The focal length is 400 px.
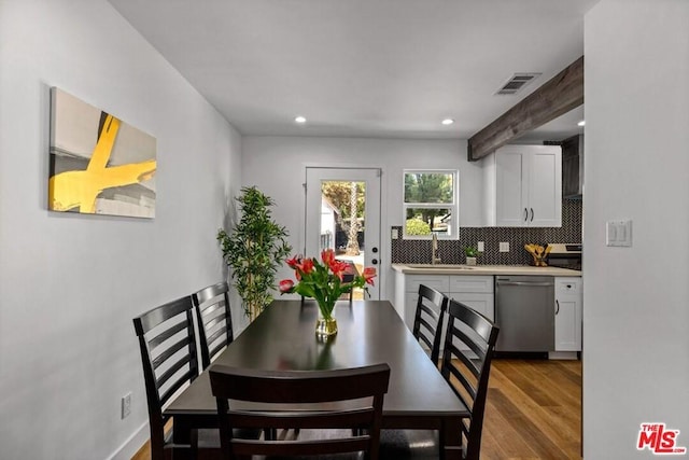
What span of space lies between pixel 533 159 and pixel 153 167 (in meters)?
3.82

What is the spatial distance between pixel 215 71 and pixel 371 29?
4.05 feet

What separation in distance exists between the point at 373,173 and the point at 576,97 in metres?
2.52

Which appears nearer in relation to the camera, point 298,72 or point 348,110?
point 298,72

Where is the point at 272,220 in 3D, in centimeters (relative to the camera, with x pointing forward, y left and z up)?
(476, 85, 12)

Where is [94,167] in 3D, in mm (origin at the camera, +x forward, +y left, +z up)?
(1809, 1133, 283)

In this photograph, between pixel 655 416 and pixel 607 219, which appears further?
pixel 607 219

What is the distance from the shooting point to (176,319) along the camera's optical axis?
279cm

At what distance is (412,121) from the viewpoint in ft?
13.2

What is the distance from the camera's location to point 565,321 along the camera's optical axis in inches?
159

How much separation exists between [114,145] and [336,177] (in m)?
3.01

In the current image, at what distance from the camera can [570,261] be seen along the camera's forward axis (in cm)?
466

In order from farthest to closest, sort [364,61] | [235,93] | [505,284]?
[505,284]
[235,93]
[364,61]

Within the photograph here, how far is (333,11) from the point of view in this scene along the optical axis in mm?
2025

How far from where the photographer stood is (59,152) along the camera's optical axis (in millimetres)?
1591

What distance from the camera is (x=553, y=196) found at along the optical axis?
4441 millimetres

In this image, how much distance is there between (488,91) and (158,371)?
3.14 m

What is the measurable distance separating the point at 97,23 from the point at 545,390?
389cm

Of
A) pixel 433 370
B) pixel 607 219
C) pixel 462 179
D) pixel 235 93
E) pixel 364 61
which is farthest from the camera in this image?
pixel 462 179

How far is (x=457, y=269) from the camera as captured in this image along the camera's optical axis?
415cm

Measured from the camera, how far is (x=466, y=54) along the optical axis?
251 centimetres

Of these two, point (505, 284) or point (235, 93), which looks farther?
point (505, 284)

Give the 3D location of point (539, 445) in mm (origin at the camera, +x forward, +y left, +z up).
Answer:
(2416, -1182, -1302)
